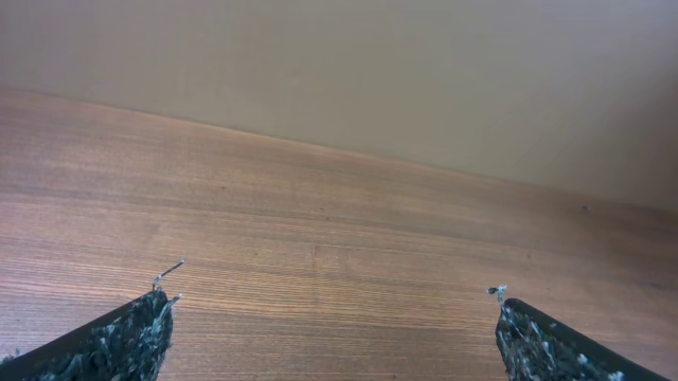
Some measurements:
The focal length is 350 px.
How far back from the lens is the pale wall at column 425, row 64? Approximately 0.581 m.
Find the distance between pixel column 89, row 236 and the camera. Approximately 0.318 m.
Say the depth of pixel column 114, row 234. Approximately 0.327 m.
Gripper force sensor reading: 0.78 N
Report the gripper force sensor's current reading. 0.78 N
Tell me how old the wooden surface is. I can't tell its age from the photo.
whats closer to the camera pixel column 627, row 212 or pixel column 317, row 331 Pixel column 317, row 331.
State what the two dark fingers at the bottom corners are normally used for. Gripping and holding objects.
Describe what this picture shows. A bare brown wood-grain surface meets a plain greyish-beige surface behind it, with two dark, ragged, shiny-wrapped gripper fingertips at the bottom corners.
